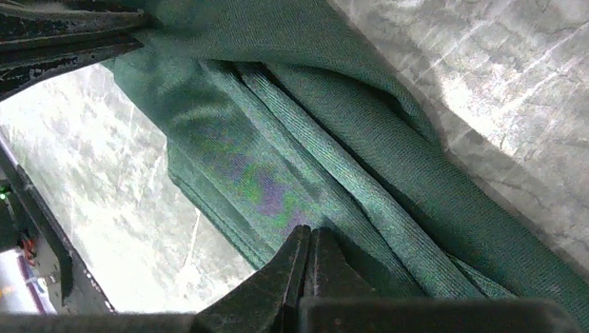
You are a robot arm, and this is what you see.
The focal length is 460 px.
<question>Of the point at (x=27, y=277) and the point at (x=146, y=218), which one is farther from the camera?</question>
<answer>point at (x=27, y=277)</answer>
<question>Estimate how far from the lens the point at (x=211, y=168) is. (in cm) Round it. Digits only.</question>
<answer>19</answer>
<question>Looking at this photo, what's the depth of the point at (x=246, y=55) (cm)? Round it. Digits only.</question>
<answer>15</answer>
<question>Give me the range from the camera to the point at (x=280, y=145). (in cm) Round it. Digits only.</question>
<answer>15</answer>
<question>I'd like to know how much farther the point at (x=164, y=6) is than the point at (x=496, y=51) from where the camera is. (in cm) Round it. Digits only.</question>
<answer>7</answer>
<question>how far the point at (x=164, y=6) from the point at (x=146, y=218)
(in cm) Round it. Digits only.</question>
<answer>14</answer>
